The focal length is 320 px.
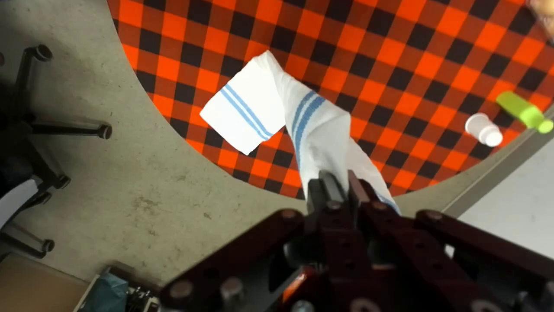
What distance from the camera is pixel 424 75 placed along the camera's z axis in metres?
0.623

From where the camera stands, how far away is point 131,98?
148.8 centimetres

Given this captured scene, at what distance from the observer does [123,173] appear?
1.699 m

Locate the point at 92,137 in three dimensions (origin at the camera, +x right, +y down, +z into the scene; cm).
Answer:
(-92.2, -9.3, 159.7)

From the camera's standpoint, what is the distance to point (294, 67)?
623 millimetres

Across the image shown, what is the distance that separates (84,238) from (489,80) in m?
2.183

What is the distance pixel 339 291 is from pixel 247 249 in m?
0.035

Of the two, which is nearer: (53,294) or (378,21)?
(378,21)

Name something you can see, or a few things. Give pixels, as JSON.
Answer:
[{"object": "towel", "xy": [322, 130]}]

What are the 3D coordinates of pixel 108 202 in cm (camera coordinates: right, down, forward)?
(-95.0, 26.2, 180.4)

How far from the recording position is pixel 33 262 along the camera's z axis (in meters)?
2.034

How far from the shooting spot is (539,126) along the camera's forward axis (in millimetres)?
551

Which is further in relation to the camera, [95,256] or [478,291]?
[95,256]

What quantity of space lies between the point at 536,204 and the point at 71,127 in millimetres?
2062

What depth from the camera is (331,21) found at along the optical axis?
1.898 feet

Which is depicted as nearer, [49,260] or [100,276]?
[100,276]

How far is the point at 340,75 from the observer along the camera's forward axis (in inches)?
24.67

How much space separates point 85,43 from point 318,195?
157.1 cm
